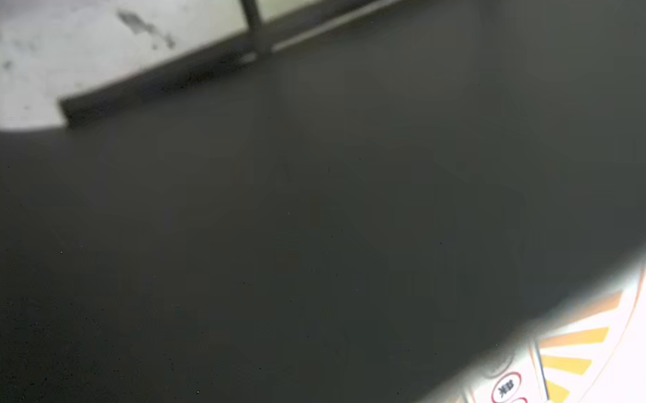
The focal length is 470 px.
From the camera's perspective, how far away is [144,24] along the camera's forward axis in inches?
3.01

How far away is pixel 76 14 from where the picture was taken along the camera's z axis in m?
0.072

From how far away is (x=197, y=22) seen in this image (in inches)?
3.14

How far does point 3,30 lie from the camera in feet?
0.227

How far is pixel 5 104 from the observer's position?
73 mm
